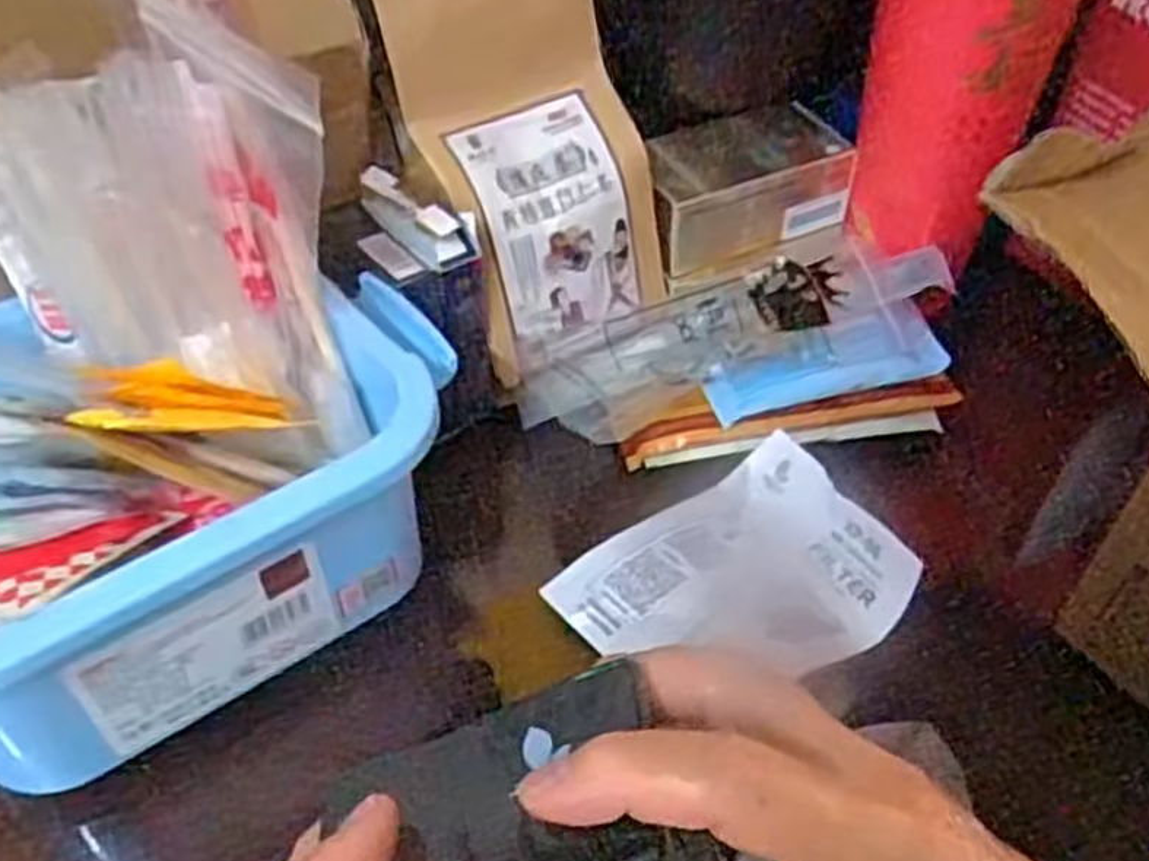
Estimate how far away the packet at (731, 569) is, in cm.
43.1
